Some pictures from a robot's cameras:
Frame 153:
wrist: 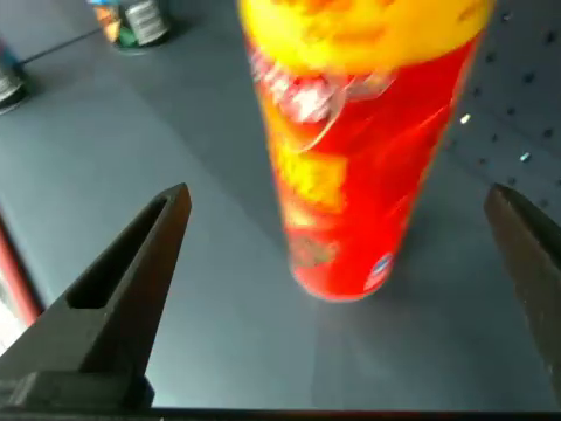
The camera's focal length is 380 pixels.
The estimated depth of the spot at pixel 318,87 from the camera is 9.7 centimetres.
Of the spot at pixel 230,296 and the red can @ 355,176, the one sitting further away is the spot at pixel 230,296.
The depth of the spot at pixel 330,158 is 11.9 centimetres.
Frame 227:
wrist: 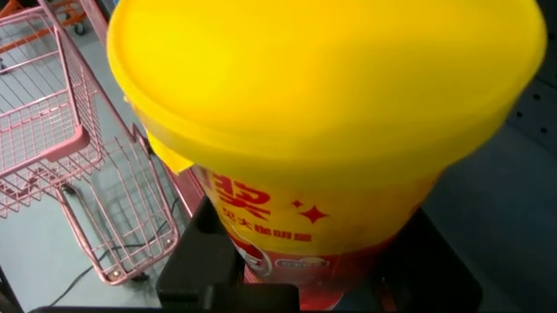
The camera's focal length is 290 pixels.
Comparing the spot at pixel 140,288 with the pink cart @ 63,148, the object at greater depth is the spot at pixel 140,288.
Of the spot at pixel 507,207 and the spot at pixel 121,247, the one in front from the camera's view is the spot at pixel 507,207.
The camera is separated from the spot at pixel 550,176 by 27.0 centimetres.
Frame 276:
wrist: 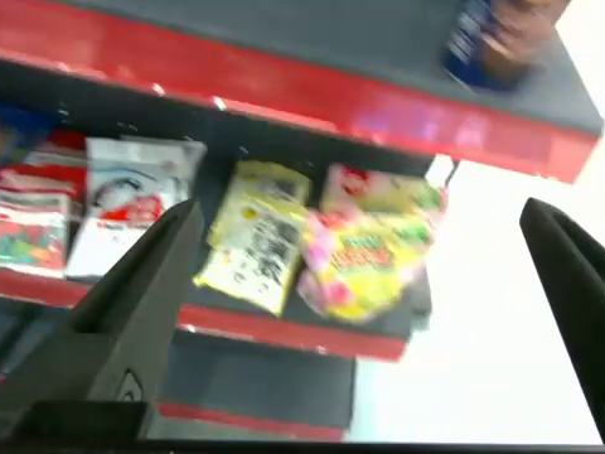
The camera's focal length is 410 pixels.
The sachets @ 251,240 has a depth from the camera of 65.7 centimetres.
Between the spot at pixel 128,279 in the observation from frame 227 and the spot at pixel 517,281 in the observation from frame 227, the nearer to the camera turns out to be the spot at pixel 517,281 in the observation from frame 227.
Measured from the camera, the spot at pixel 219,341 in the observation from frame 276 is 96.2 centimetres away.
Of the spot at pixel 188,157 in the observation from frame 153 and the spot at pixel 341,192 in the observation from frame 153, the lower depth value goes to the spot at pixel 341,192 in the observation from frame 153.
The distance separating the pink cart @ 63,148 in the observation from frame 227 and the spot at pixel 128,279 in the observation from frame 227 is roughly 63.4 centimetres.
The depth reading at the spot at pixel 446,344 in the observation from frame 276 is 116.4 centimetres.
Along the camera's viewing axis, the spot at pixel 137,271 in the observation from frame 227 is 102.2 centimetres out.
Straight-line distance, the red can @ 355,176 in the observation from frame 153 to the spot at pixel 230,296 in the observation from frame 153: 15.0 centimetres.
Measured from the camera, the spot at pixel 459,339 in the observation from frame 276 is 118.0 centimetres away.
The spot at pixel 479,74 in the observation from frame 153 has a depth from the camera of 24.4 centimetres.
